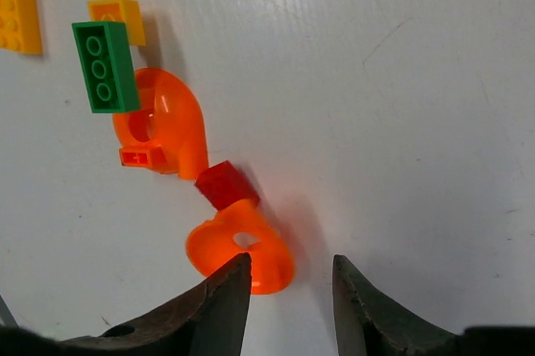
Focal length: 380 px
Which is horizontally closer to the left edge of the image, the small red brick at pixel 224,184 or the green three-stud brick at pixel 105,66?
The green three-stud brick
If the image is cropped to the columns between its left edge and the small red brick at pixel 224,184's center, is the green three-stud brick at pixel 105,66's center inside the crop?
Yes
